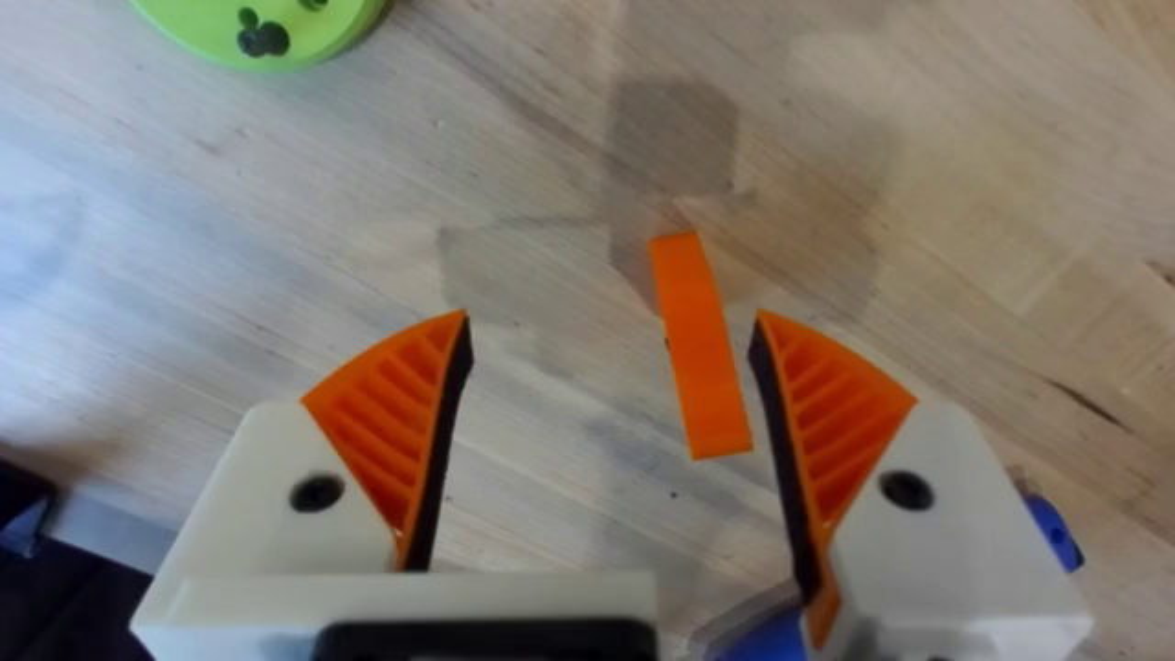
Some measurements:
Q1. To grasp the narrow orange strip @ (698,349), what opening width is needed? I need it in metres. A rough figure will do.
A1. About 0.02 metres across.

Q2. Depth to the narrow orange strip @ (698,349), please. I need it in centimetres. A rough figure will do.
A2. Maybe 22 centimetres.

